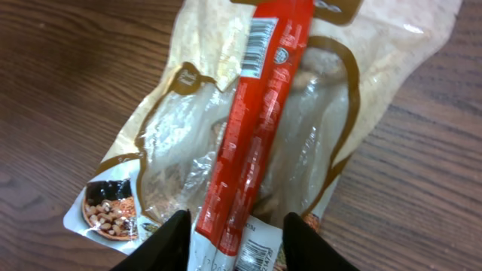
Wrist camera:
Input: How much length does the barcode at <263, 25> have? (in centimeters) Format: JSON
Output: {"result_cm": 3.2}
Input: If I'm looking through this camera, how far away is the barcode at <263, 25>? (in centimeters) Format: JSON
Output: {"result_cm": 12.4}
